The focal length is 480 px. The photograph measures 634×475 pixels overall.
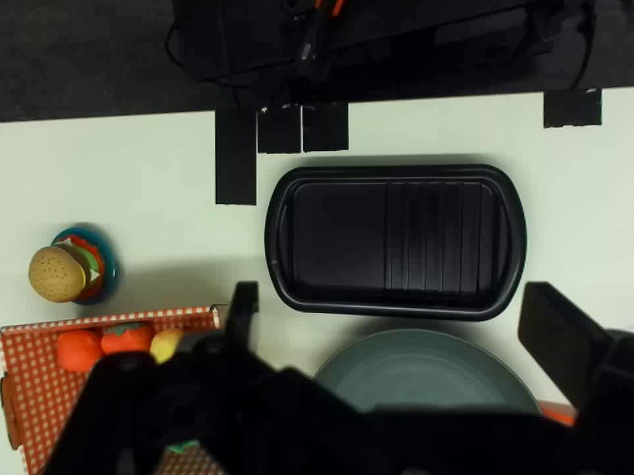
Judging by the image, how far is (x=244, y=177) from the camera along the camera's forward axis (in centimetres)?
54.4

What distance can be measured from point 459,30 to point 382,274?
34.58 inches

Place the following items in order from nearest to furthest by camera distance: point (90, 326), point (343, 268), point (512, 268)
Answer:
point (512, 268), point (343, 268), point (90, 326)

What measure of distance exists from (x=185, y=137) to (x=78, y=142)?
142 millimetres

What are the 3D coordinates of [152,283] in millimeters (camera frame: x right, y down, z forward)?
(-201, 56, 580)

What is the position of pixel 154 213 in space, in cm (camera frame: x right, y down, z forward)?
(-19.5, -2.9, 57.0)

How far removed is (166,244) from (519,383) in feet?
1.33

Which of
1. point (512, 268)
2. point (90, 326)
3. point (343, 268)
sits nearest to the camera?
point (512, 268)

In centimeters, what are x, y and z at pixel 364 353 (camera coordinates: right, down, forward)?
(5.1, 12.6, 52.6)

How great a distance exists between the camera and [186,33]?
59.2cm

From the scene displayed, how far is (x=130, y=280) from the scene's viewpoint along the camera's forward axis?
1.922ft

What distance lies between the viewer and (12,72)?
152.3 centimetres

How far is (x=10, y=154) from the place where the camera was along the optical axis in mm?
599

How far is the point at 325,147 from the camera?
52.5 centimetres

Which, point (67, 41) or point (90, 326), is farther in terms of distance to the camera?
point (67, 41)

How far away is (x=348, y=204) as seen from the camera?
0.52m

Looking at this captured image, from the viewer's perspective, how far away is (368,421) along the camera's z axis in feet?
0.28

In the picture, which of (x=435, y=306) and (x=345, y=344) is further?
(x=345, y=344)

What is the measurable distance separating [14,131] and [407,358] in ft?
1.81

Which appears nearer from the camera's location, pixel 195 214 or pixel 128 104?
pixel 195 214

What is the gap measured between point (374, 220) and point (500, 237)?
0.405 ft

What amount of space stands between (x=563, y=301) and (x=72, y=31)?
1694mm

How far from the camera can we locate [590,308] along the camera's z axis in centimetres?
49.2
